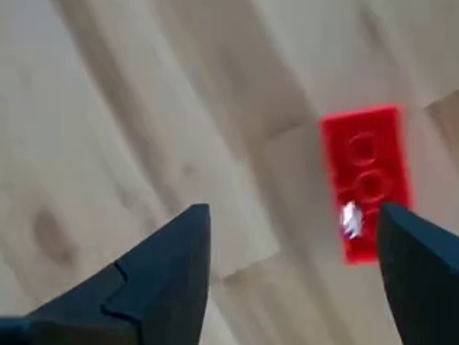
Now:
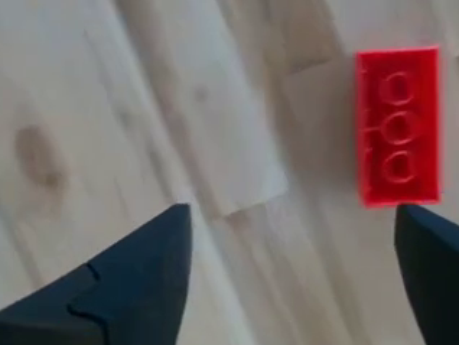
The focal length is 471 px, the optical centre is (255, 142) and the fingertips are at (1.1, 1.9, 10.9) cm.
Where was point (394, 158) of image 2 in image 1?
[369, 215]
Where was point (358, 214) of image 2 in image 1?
[349, 267]
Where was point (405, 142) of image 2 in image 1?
[377, 199]
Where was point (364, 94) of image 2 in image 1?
[332, 156]
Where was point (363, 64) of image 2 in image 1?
[327, 129]
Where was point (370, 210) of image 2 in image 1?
[360, 262]
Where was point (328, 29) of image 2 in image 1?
[298, 94]
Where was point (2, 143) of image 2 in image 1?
[23, 227]
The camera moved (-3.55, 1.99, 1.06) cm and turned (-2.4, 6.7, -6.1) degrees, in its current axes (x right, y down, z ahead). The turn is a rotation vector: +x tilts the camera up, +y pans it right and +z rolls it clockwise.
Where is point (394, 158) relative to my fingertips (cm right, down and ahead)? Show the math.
Match in image 1: (369, 215)
Lens distortion: small
Corrected for the turn = (369, 215) rotated by (2.4, -6.7, 6.1) degrees = (305, 202)
Parallax in x = 305 - 394 = -89 px
Pixels from centre = 305 - 255 = 50 px
Depth = (focal length * move right - pixels from centre * move ahead) / parallax = (471 * (-3.55) - 50 * 1.06) / (-89) = (-1672.05 - 53) / (-89) = -1725.05 / (-89) = 19.4 cm
Right of the camera = (x - centre x) * depth / focal length = (394 - 255) * 19.4 / 471 = 5.7 cm
Down from the camera = (y - centre y) * depth / focal length = (158 - 142) * 19.4 / 471 = 0.7 cm
Offset = (right, down, depth) - fingertips = (5.7, 0.7, 19.4) - (1.1, 1.9, 10.9) = (4.6, -1.2, 8.5) cm
Would closing now pinch that exact spot? no
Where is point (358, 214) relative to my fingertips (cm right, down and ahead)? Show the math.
Match in image 1: (349, 267)
Lens distortion: small
Corrected for the turn = (349, 267) rotated by (2.4, -6.7, 6.1) degrees = (280, 251)
Parallax in x = 280 - 358 = -78 px
Pixels from centre = 280 - 255 = 25 px
Depth = (focal length * move right - pixels from centre * move ahead) / parallax = (471 * (-3.55) - 25 * 1.06) / (-78) = (-1672.05 - 26.5) / (-78) = -1698.55 / (-78) = 21.8 cm
Right of the camera = (x - centre x) * depth / focal length = (358 - 255) * 21.8 / 471 = 4.8 cm
Down from the camera = (y - centre y) * depth / focal length = (214 - 142) * 21.8 / 471 = 3.3 cm
Offset = (right, down, depth) - fingertips = (4.8, 3.3, 21.8) - (1.1, 1.9, 10.9) = (3.7, 1.4, 10.9) cm
Would closing now pinch that exact spot? no
